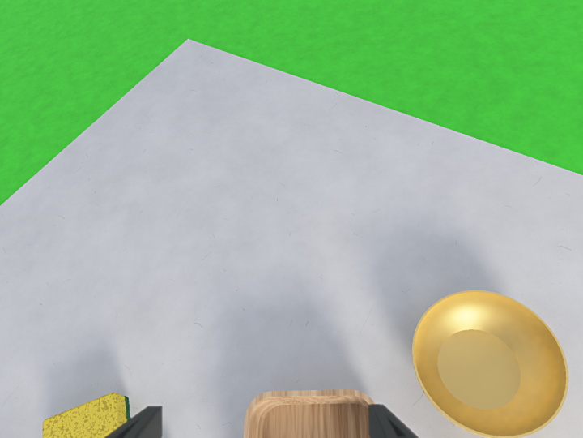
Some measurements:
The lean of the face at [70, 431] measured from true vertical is 90 deg.
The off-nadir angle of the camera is 34 deg.
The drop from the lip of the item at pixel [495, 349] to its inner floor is 3.2 centimeters.
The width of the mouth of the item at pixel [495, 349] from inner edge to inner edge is 9.9 centimeters.
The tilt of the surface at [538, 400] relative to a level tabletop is 49 deg.
